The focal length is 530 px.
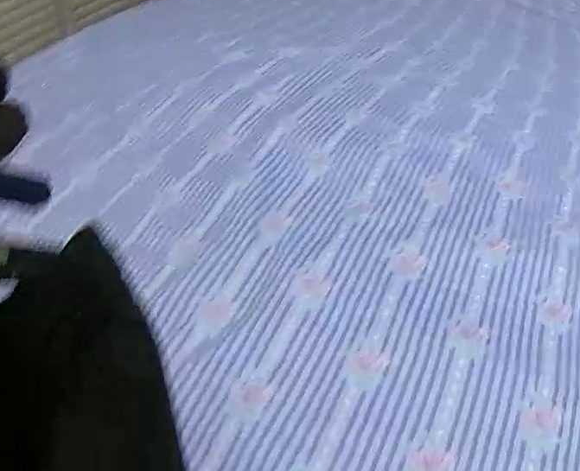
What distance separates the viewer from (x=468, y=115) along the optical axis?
20.29 inches

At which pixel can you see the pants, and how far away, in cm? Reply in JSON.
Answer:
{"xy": [41, 443], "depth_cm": 23.6}

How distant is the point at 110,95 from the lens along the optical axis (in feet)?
1.982

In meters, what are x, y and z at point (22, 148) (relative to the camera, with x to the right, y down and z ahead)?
(-0.293, -0.107, 0.526)

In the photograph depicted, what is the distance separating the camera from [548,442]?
243 mm

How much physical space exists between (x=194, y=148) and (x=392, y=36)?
1.244 ft

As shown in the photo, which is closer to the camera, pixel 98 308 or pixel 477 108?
pixel 98 308

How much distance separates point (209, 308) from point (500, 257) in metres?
0.201

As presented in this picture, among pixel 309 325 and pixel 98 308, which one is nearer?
pixel 98 308

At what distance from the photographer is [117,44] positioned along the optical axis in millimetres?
765

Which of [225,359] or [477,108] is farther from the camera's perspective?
[477,108]

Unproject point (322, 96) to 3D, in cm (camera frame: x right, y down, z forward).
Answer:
(3.0, -14.7, 54.9)

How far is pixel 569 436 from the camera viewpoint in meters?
0.245

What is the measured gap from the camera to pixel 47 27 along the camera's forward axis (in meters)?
1.485

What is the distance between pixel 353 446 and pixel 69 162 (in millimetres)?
389

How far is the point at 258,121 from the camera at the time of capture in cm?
51.4

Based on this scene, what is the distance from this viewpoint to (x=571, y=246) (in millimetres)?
358

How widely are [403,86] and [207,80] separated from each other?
0.223 m
